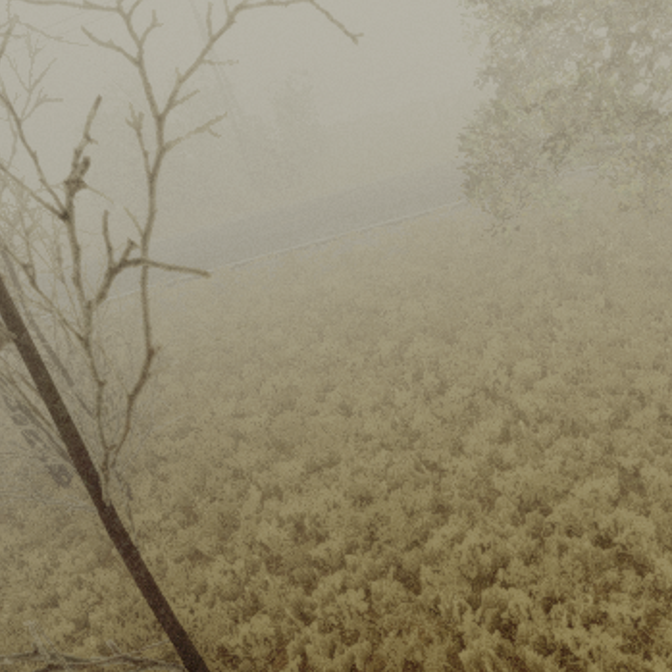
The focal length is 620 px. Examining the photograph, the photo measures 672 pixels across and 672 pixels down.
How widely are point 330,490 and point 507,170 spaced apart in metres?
9.54

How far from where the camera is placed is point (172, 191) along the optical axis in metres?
35.0

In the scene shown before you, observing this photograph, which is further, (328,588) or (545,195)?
(545,195)

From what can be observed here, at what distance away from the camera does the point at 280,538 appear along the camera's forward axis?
1039 centimetres

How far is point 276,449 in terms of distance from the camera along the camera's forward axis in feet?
43.1

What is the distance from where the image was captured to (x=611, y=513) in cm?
856

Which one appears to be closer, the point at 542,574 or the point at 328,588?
the point at 542,574

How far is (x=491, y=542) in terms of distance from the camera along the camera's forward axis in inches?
342

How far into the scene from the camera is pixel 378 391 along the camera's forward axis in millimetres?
13183

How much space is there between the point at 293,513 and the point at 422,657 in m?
3.64

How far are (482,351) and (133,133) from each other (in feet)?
81.9

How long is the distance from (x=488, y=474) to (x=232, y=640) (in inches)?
177

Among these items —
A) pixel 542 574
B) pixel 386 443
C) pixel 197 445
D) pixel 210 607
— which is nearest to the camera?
pixel 542 574

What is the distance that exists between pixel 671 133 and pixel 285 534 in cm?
1076

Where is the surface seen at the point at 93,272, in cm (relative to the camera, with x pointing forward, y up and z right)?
(2924, 301, -1064)

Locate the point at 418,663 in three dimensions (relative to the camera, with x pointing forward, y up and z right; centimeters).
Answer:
(803, -403, 109)

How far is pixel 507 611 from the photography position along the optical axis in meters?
7.75

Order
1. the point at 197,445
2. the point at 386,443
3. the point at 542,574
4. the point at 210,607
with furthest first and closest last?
the point at 197,445
the point at 386,443
the point at 210,607
the point at 542,574

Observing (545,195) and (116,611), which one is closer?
(116,611)

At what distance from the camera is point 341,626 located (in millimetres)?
8920

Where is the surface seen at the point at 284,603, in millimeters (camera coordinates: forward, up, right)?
(8998, -3601, -631)

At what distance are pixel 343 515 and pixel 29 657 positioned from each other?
4808 mm
